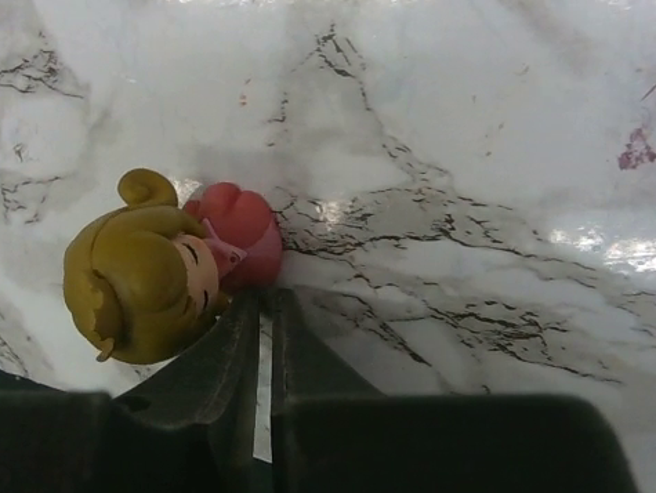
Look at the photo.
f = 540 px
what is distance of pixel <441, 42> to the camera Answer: Around 12.2 cm.
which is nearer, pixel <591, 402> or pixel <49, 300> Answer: Pixel <591, 402>.
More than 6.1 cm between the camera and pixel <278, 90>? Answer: Yep.
